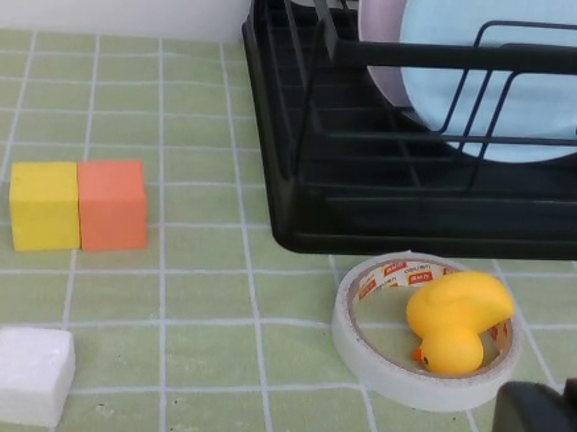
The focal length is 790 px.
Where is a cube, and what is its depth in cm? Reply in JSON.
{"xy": [25, 379], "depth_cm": 34.9}
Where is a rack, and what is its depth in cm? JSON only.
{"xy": [362, 181], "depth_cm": 49.8}
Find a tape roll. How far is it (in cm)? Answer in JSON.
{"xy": [417, 389], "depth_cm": 37.9}
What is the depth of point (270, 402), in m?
0.38
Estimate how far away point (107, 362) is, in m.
0.39
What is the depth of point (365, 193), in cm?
45.4
